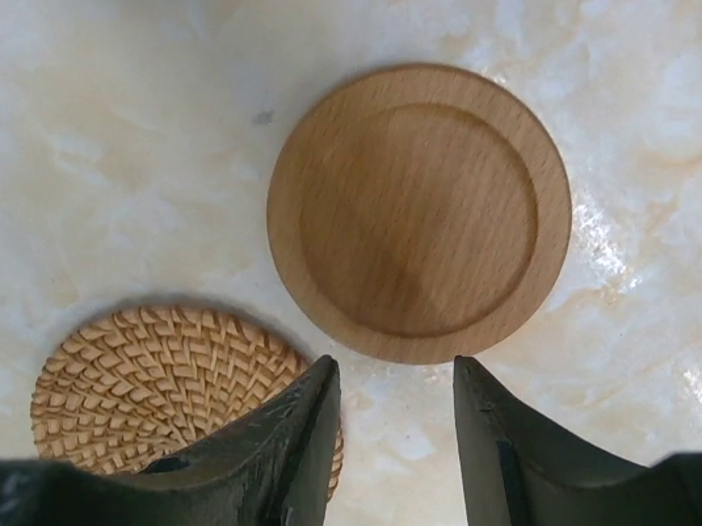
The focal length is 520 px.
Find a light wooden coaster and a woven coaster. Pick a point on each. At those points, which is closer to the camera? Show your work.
Light wooden coaster: at (420, 200), depth ≈ 14.9 cm
Woven coaster: at (146, 381), depth ≈ 17.1 cm
Compare the depths: 14.9 < 17.1
Closer: light wooden coaster
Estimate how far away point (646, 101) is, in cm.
14.6
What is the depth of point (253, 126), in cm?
14.7
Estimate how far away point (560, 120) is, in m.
0.15
